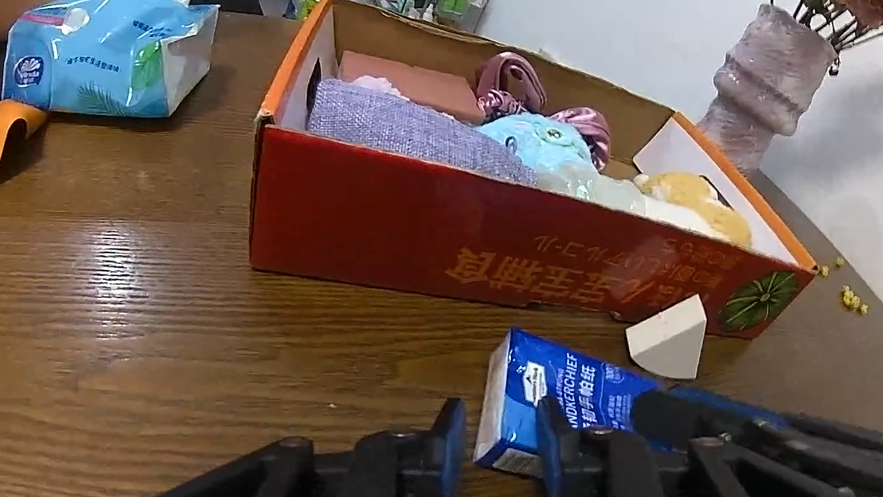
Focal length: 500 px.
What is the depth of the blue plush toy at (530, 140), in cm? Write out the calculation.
Physical size ≈ 7.6 cm
Opposite edges: (482, 125), (591, 159)
Apparent size = √((591 - 482)² + (159 - 125)²) = 114 px
Distance from the camera = focal length × physical size / apparent size = 500 × 7.6 / 114 = 33.3 cm
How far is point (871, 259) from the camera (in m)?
0.620
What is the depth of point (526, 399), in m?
0.174
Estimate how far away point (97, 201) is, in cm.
18.1
